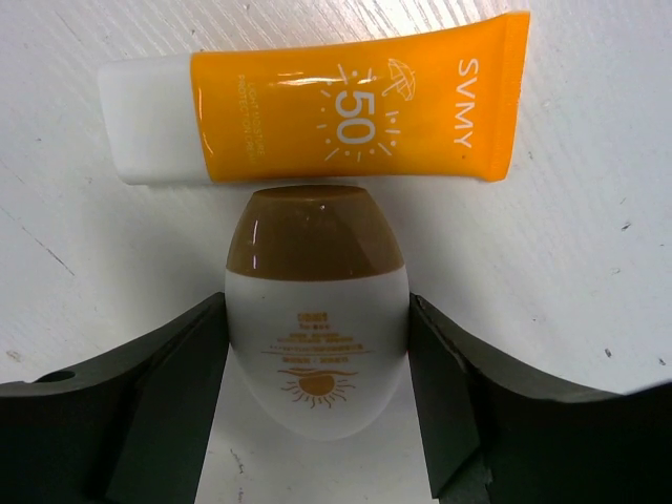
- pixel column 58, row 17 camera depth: 0.116 m.
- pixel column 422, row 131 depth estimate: 0.112 m.
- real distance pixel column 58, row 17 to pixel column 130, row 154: 0.046 m.
